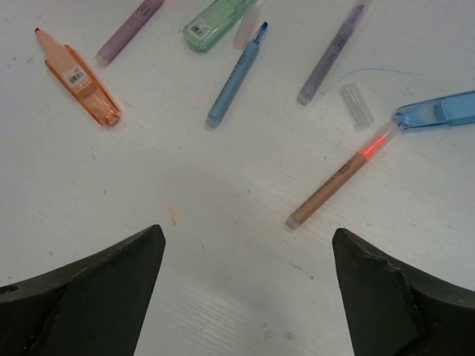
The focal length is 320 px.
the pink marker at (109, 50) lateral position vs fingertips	13 centimeters to the left
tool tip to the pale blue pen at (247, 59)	19 centimeters
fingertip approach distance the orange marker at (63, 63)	18 centimeters
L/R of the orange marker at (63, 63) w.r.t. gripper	Left
